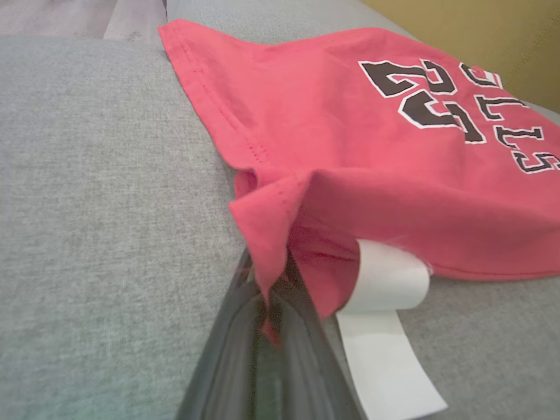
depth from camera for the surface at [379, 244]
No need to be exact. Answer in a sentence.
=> From the look of it, the surface at [379, 244] is 10 cm from the camera.
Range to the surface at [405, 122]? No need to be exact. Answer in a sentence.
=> From the viewpoint of this photo, the surface at [405, 122] is 19 cm away.
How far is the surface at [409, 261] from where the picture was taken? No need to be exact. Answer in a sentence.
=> From the look of it, the surface at [409, 261] is 10 cm from the camera.
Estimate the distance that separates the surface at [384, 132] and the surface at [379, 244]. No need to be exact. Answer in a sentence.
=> The segment joining the surface at [384, 132] and the surface at [379, 244] has a length of 10 cm.
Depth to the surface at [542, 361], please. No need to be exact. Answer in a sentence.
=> The surface at [542, 361] lies at roughly 11 cm from the camera.
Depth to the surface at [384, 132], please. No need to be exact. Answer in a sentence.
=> The camera sees the surface at [384, 132] at a depth of 18 cm.
